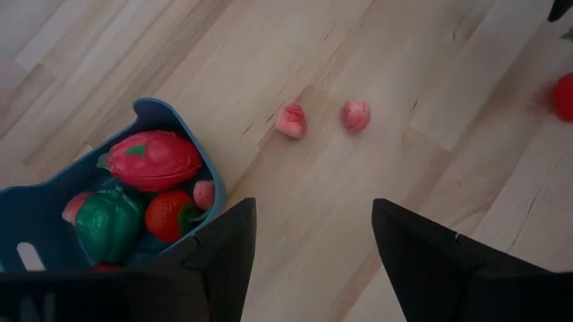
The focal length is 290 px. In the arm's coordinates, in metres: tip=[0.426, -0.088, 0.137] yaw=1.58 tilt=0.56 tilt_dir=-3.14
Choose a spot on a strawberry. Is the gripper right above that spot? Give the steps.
Strawberry: pixel (168, 217)
Where the gripper would land: (300, 221)
Gap right in the picture: about -0.100 m
Gap up in the picture: about 0.002 m
Picture right, in the arm's axes = (cos(yaw), sin(yaw)) = (cos(1.58), sin(1.58)) = (-0.009, 1.000)
Picture up, in the arm's axes = (-sin(yaw), cos(yaw)) = (-1.000, -0.009)
Move = gap right * picture right + gap up * picture up = -0.100 * (-0.009, 1.000) + 0.002 * (-1.000, -0.009) = (-0.001, -0.100) m
Target = tip + move = (0.426, -0.088) + (-0.001, -0.100) = (0.425, -0.188) m
Distance to move = sqrt((-0.001)^2 + (-0.100)^2) = 0.100 m
Lined up (within 0.02 m)? 0.100 >= 0.02, so no
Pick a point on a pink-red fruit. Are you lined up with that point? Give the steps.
Pink-red fruit: pixel (153, 159)
Where the gripper would land: (300, 221)
Gap right in the picture: about -0.109 m
Gap up in the picture: about 0.043 m
Picture right, in the arm's axes = (cos(yaw), sin(yaw)) = (cos(1.58), sin(1.58)) = (-0.009, 1.000)
Picture up, in the arm's axes = (-sin(yaw), cos(yaw)) = (-1.000, -0.009)
Move = gap right * picture right + gap up * picture up = -0.109 * (-0.009, 1.000) + 0.043 * (-1.000, -0.009) = (-0.042, -0.109) m
Target = tip + move = (0.426, -0.088) + (-0.042, -0.109) = (0.384, -0.197) m
Distance to move = sqrt((-0.042)^2 + (-0.109)^2) = 0.117 m
Lined up (within 0.02 m)? 0.117 >= 0.02, so no
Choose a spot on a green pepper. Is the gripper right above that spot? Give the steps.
Green pepper: pixel (108, 224)
Where the gripper would land: (300, 221)
Gap right in the picture: about -0.144 m
Gap up in the picture: about -0.004 m
Picture right, in the arm's axes = (cos(yaw), sin(yaw)) = (cos(1.58), sin(1.58)) = (-0.009, 1.000)
Picture up, in the arm's axes = (-sin(yaw), cos(yaw)) = (-1.000, -0.009)
Move = gap right * picture right + gap up * picture up = -0.144 * (-0.009, 1.000) + (-0.004) * (-1.000, -0.009) = (0.005, -0.144) m
Target = tip + move = (0.426, -0.088) + (0.005, -0.144) = (0.431, -0.232) m
Distance to move = sqrt(0.005^2 + (-0.144)^2) = 0.144 m
Lined up (within 0.02 m)? 0.144 >= 0.02, so no
